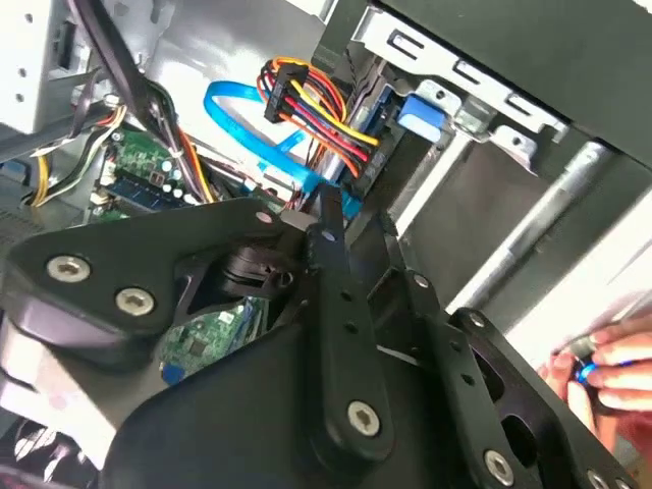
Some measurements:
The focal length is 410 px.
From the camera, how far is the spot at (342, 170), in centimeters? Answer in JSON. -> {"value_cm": 17.8}
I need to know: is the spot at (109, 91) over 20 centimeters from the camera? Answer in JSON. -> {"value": true}
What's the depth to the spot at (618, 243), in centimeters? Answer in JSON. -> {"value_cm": 34.9}
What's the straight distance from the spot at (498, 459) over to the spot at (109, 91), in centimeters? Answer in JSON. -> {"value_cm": 30.5}
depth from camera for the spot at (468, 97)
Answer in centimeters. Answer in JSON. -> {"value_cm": 15.2}
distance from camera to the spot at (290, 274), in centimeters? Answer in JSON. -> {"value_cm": 11.1}
